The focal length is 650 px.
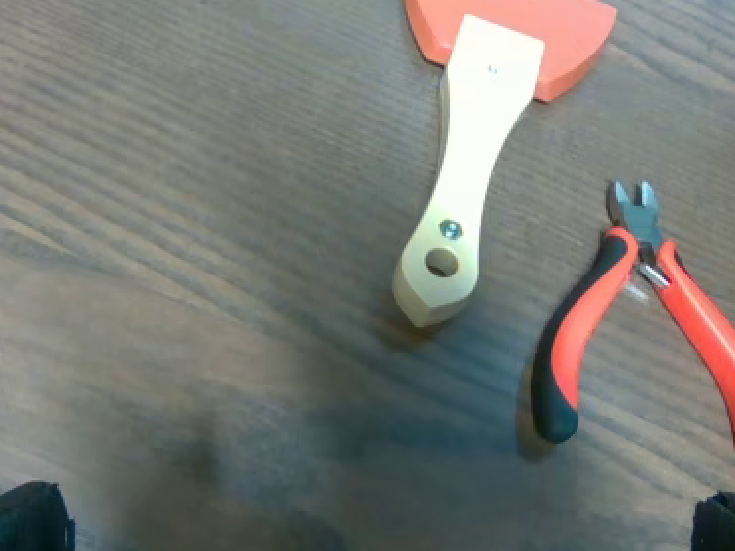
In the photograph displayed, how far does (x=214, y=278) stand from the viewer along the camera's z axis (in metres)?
0.202

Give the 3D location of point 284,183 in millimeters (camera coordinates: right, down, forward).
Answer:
(-28, -31, 222)

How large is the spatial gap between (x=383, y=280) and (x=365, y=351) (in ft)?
0.085

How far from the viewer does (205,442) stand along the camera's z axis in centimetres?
17.8

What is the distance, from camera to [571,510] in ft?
0.607

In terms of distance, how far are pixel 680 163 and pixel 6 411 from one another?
25.2 centimetres

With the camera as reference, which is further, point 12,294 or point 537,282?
point 537,282

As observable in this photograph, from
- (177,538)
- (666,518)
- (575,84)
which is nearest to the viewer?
(177,538)

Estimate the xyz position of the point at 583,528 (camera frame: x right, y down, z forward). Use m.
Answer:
(0.063, 0.074, 0.183)

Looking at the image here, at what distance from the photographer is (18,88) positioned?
0.730ft

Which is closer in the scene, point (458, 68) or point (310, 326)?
point (310, 326)

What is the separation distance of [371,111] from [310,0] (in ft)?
0.197

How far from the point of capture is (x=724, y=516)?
0.085m

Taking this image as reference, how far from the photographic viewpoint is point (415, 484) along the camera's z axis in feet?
0.596

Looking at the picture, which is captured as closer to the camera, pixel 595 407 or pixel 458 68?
pixel 595 407

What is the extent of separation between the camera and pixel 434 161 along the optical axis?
0.778 feet

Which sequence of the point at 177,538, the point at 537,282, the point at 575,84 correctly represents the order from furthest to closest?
the point at 575,84 → the point at 537,282 → the point at 177,538

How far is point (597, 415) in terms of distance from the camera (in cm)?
20.0

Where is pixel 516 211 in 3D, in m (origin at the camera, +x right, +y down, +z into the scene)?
(0.054, -0.023, 0.232)

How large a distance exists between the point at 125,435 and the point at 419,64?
175 mm

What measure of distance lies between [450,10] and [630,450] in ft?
0.587

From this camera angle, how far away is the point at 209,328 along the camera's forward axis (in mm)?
194

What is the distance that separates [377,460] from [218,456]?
4.4 cm
